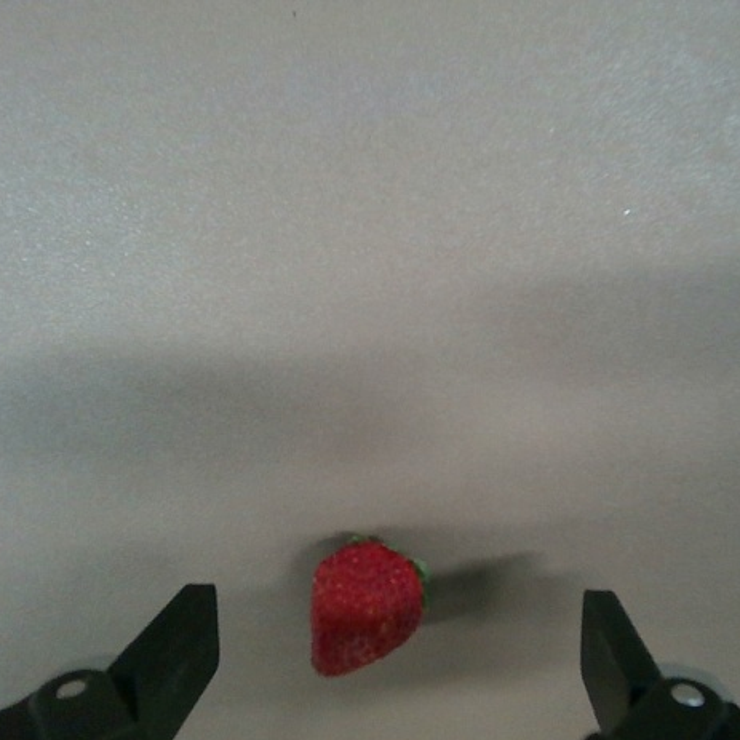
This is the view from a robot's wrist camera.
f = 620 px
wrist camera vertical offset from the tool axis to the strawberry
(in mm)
up by 10mm
